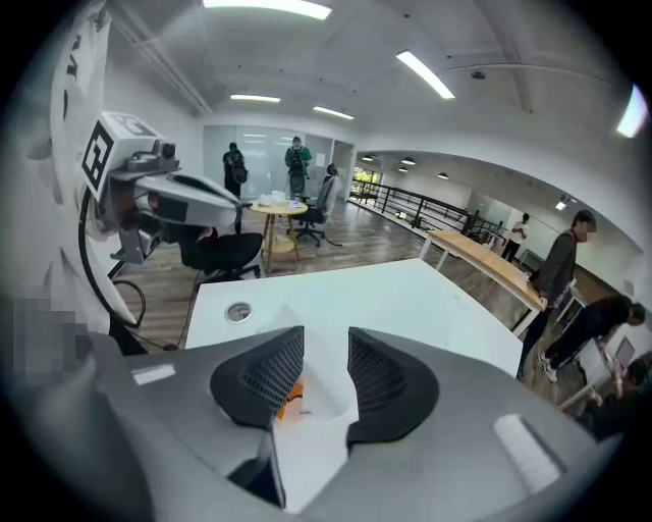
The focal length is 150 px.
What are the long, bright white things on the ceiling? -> Ceiling lights
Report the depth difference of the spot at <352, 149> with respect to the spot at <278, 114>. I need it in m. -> Depth difference is 1.2 m.
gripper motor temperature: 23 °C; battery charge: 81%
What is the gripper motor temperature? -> 23 °C
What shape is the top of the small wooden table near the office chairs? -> Round
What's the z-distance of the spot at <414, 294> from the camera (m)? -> I'd say 0.4 m.
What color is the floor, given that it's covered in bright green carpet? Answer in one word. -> Brown
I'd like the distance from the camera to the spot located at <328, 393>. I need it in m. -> The camera is 0.2 m from the spot located at <328, 393>.
